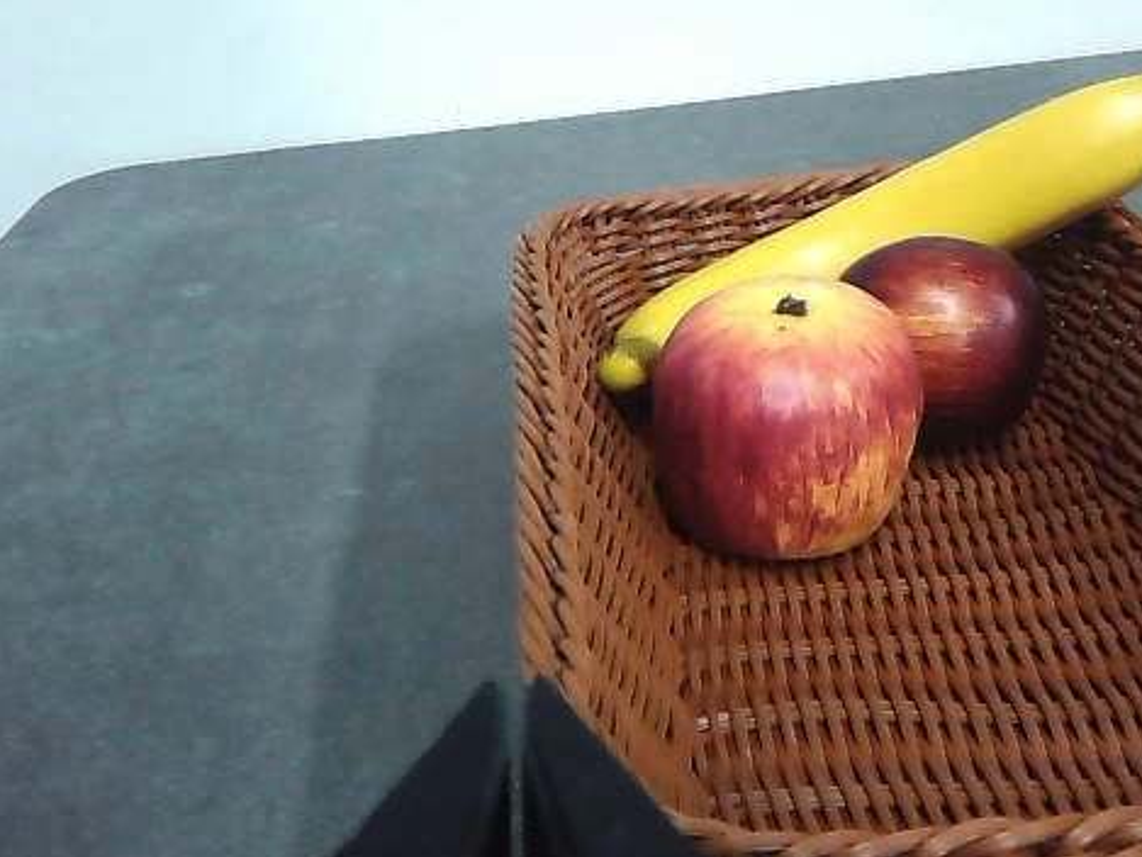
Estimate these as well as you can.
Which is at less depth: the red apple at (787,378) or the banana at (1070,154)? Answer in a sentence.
Checking the red apple at (787,378) against the banana at (1070,154), the one with less depth is the red apple.
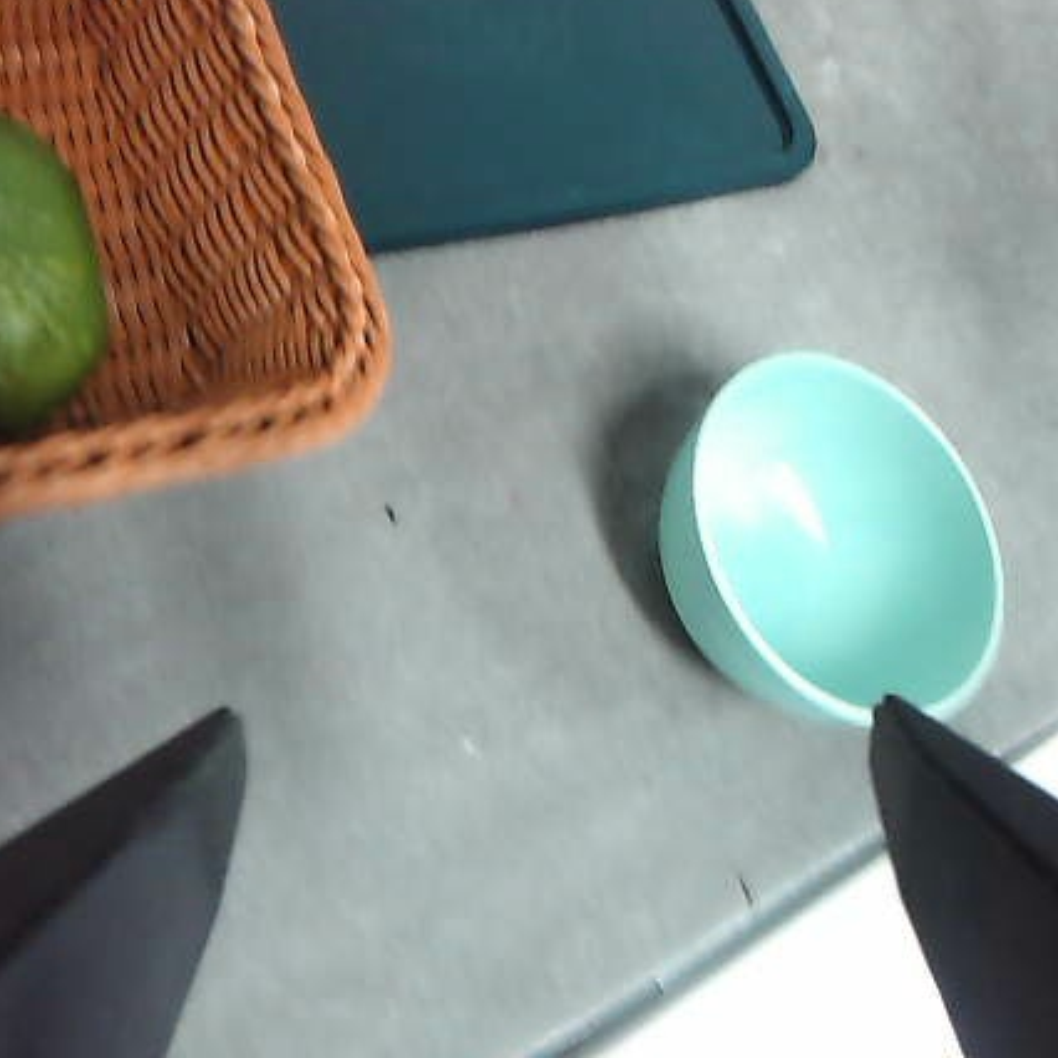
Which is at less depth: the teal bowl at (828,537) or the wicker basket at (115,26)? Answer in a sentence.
Checking the teal bowl at (828,537) against the wicker basket at (115,26), the one with less depth is the wicker basket.
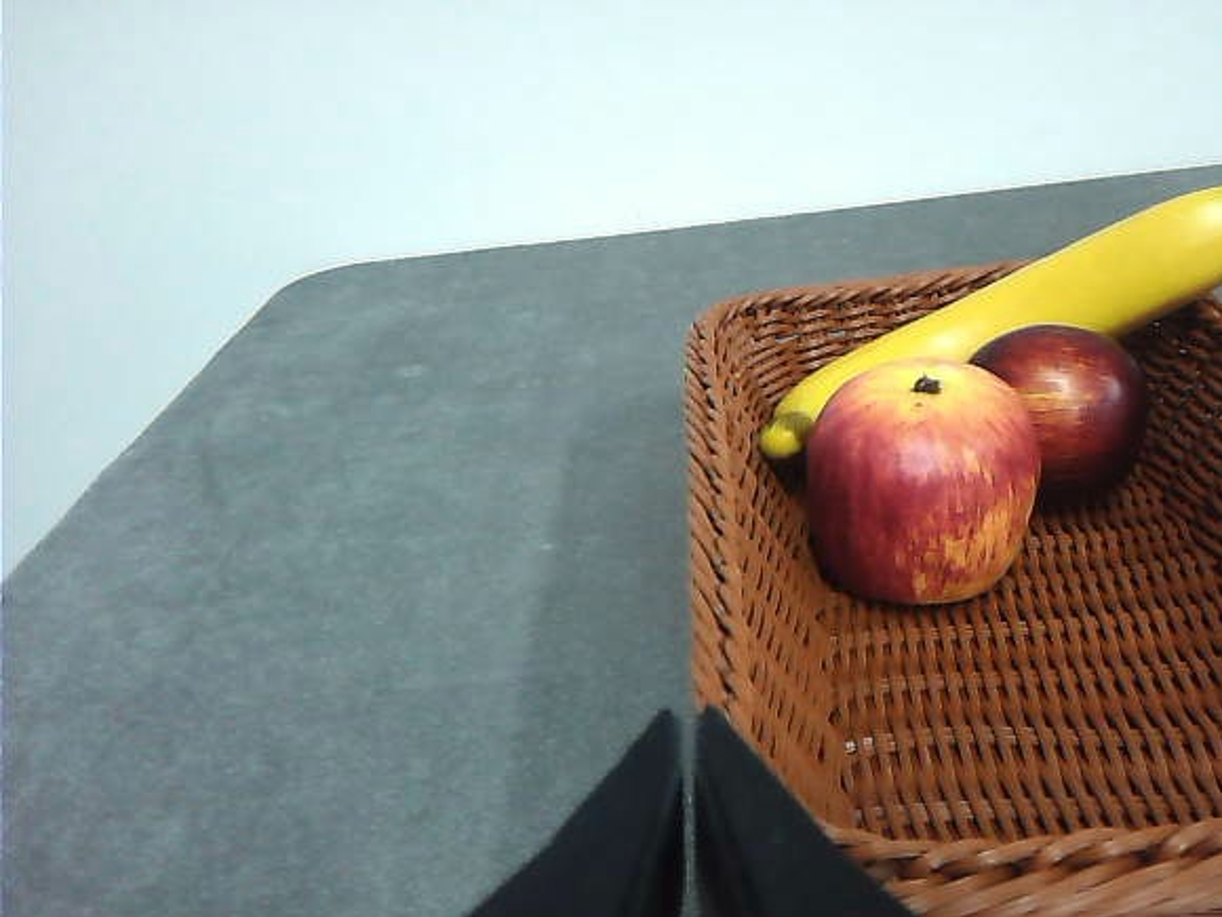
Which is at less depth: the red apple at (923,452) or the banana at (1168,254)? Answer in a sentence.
Checking the red apple at (923,452) against the banana at (1168,254), the one with less depth is the red apple.
